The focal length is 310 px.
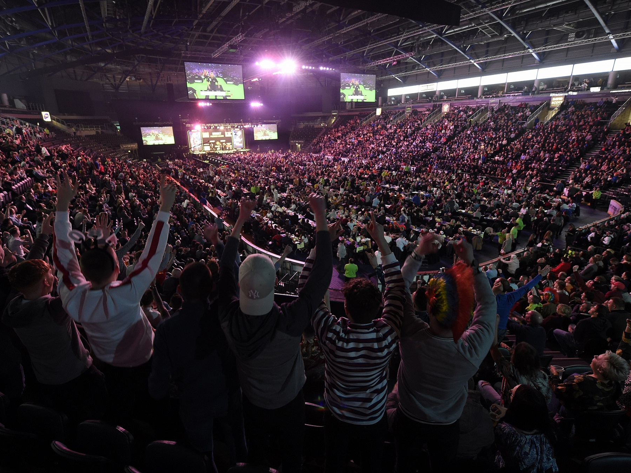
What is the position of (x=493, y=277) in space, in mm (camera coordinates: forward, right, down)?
(7066, 4023, 934)

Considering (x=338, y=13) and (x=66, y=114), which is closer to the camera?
(x=338, y=13)

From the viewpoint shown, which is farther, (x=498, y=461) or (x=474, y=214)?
(x=474, y=214)

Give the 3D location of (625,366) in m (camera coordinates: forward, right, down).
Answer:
(2.05, 2.05, 0.86)

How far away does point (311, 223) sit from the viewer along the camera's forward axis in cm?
1156

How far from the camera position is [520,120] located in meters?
22.2

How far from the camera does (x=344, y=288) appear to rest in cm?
156

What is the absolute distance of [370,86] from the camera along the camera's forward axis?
100ft

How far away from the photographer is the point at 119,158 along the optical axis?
82.3 feet

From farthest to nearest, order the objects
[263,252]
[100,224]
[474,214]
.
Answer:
[474,214] > [263,252] > [100,224]

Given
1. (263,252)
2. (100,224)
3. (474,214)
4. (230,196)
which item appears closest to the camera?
(100,224)

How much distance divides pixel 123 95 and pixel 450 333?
38.8 m

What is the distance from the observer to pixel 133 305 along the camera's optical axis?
64.2 inches

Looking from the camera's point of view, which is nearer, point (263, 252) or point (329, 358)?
point (329, 358)

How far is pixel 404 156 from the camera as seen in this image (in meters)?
24.7

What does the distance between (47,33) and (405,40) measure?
25678mm

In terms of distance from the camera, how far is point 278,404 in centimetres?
157

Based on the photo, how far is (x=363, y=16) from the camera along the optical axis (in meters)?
21.6

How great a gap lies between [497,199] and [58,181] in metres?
14.4

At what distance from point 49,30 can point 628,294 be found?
81.4 ft

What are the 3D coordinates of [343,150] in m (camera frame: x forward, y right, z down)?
(31.85, 2.89, -8.77)

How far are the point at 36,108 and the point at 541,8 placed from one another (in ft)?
119

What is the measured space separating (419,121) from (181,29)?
68.9 feet
